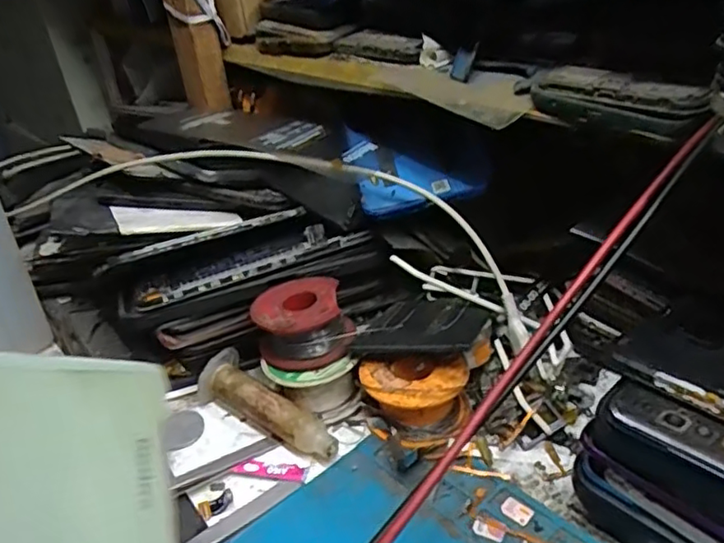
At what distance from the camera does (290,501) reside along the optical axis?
0.282 m

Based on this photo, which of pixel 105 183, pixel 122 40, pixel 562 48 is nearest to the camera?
pixel 562 48

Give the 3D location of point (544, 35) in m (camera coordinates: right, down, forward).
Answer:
(0.089, -0.115, 0.306)

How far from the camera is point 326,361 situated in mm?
318

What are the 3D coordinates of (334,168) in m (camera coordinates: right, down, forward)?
(-0.016, -0.059, 0.348)

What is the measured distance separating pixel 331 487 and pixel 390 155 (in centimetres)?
19.6

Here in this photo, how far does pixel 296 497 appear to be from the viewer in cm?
28.3

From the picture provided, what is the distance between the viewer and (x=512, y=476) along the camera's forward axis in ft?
0.938

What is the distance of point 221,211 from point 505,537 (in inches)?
10.10

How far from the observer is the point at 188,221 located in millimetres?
390

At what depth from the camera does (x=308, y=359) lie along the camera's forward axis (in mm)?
316

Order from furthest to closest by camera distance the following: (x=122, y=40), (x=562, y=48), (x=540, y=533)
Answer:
1. (x=122, y=40)
2. (x=562, y=48)
3. (x=540, y=533)

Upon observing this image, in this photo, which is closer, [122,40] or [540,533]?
[540,533]

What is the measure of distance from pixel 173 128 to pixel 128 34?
27.8cm

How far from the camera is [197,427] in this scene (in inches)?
12.84

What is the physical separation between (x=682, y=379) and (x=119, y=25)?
0.615 m

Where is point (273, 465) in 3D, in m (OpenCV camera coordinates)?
(-0.044, 0.095, 0.299)

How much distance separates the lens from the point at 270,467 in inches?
11.72

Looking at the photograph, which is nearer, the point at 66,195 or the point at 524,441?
the point at 524,441

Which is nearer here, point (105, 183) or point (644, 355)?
point (644, 355)

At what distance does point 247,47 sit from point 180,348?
0.789ft

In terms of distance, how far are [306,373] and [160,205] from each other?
0.545 ft

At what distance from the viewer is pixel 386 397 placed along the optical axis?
0.961 ft
